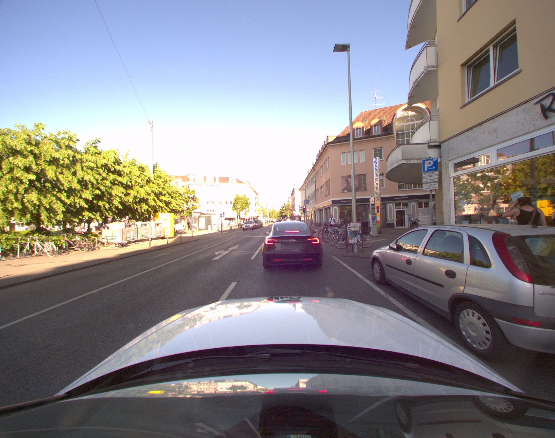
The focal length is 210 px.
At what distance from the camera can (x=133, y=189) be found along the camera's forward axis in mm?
16189

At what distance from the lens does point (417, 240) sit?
139 inches

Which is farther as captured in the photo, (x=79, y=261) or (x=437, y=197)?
(x=437, y=197)

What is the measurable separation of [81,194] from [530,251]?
1710 centimetres

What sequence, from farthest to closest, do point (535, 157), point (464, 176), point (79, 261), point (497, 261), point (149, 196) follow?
point (149, 196) → point (79, 261) → point (464, 176) → point (535, 157) → point (497, 261)

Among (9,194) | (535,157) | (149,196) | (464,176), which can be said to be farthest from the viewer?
(149,196)

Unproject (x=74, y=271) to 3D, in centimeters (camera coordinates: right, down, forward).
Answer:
(-754, 194, 756)

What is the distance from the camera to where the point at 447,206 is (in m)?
8.35

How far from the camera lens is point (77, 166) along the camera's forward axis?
1236cm

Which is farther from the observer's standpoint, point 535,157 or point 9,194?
point 9,194

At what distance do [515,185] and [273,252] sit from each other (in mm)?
13910

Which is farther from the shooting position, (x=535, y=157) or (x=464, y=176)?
(x=464, y=176)

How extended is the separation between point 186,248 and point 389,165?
1243cm

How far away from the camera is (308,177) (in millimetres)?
47525

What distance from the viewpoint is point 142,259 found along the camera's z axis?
31.4 feet

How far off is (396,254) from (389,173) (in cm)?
827

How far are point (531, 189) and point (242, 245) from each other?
13559mm

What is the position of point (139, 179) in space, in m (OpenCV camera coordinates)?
(-11.04, -2.91, 16.11)

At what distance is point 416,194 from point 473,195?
58.2 ft

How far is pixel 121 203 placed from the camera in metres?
15.6

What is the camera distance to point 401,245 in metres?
3.94

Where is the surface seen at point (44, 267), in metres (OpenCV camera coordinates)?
(-9.00, 1.87, 7.88)

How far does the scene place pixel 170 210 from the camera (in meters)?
21.4
